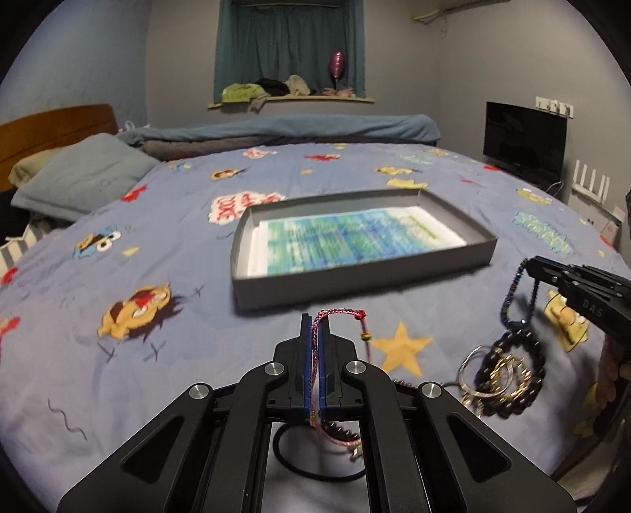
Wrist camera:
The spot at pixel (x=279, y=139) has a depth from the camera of 1094 mm.
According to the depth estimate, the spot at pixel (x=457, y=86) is 1508 mm from the camera.
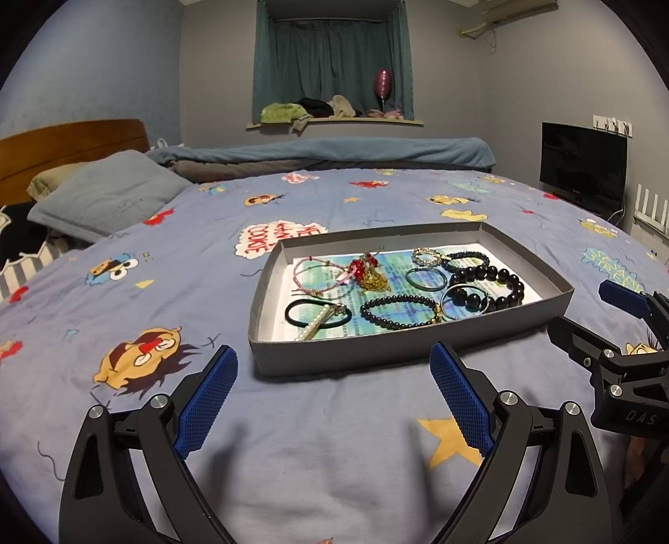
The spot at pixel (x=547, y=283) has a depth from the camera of 206 mm.
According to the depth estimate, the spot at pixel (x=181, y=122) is 1753 mm from the camera.
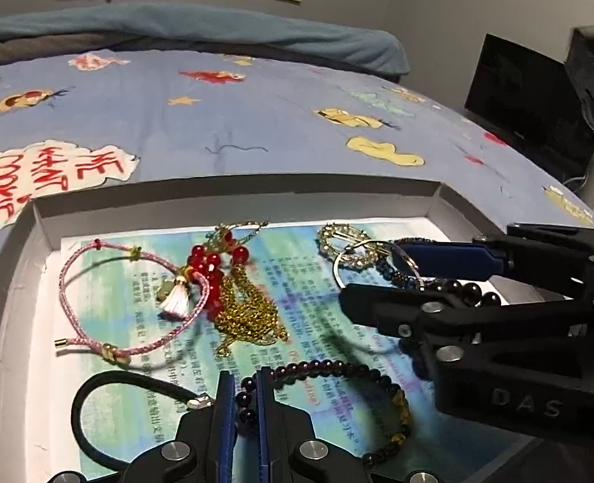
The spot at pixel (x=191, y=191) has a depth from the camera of 193 mm.
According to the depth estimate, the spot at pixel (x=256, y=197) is 213 mm from the camera.
